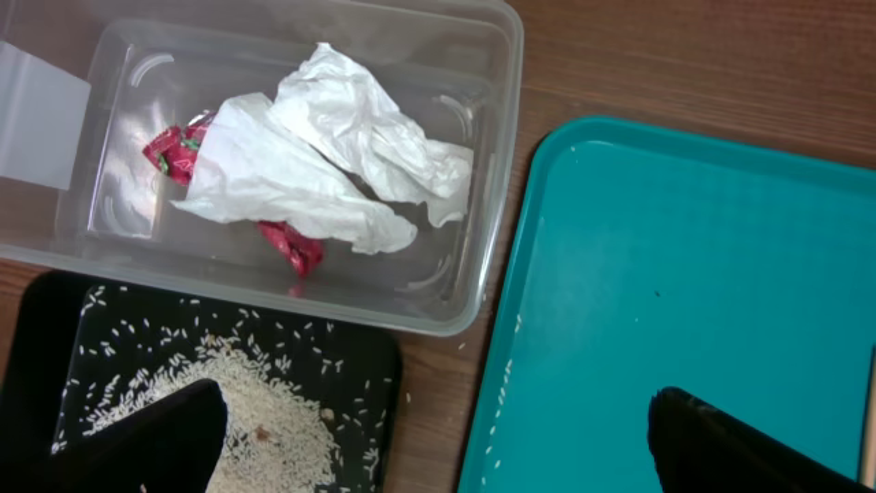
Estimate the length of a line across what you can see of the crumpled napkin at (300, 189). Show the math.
True size ≈ 15.7 cm
Edge pixels: (204, 143), (410, 242)
Apparent size = √((410 - 204)² + (242 - 143)²) = 229 px
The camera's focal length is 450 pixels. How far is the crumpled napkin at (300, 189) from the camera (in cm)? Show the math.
Depth = focal length · true size / apparent size = 450 · 15.7 / 229 = 30.9 cm
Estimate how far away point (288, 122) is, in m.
0.309
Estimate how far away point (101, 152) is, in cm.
34.3
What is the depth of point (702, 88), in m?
0.338
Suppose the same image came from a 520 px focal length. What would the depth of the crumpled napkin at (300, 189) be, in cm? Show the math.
Depth = focal length · true size / apparent size = 520 · 15.7 / 229 = 35.7 cm
